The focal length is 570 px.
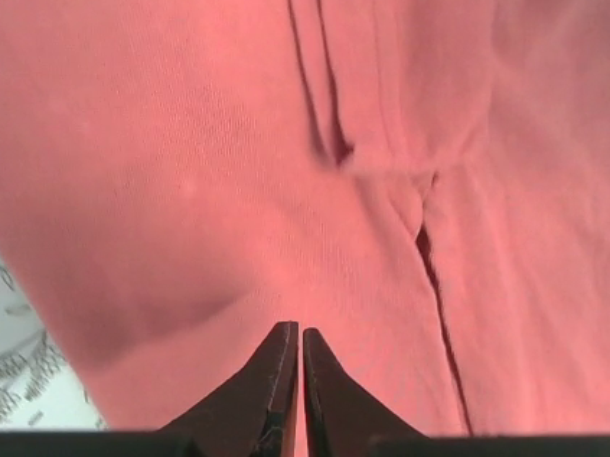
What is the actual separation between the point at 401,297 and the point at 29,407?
124 millimetres

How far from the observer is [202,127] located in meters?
0.155

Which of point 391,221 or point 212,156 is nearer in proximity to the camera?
point 212,156

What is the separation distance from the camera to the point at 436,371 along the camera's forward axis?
217 mm

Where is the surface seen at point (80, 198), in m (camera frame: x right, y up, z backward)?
(-0.059, 0.008, -0.149)

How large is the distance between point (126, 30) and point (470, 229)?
0.129 metres

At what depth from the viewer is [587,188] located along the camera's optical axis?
22.3 cm

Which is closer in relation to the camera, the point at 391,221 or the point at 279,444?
the point at 279,444

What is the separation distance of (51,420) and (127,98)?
9.8cm

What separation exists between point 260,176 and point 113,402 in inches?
3.29

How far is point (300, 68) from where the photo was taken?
0.162 meters

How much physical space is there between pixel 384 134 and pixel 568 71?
8.4cm

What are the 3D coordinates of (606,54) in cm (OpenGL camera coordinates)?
(11.0, 6.3, -20.9)

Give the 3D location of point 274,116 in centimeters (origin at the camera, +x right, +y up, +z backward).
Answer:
(-0.9, 3.2, -16.2)

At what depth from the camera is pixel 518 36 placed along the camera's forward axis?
19.0 cm

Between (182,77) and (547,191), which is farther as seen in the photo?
(547,191)

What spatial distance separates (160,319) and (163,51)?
7.5 cm

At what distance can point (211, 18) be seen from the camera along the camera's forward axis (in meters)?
0.149

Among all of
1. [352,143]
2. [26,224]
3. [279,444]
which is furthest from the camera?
[352,143]

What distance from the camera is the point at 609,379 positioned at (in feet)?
0.869

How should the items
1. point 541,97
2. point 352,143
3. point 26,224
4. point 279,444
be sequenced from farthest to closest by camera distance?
point 541,97
point 352,143
point 26,224
point 279,444

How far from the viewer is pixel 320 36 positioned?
161 mm

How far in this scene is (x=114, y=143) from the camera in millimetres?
148
